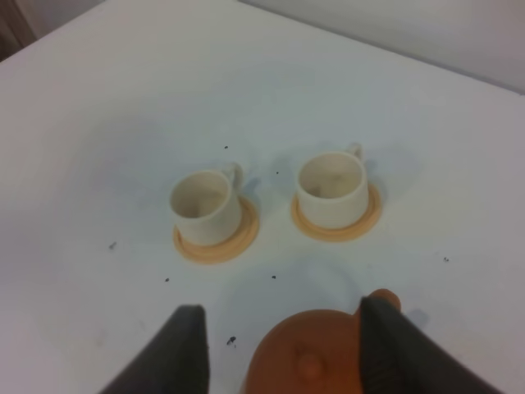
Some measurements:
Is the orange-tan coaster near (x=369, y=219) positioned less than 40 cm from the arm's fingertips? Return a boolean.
true

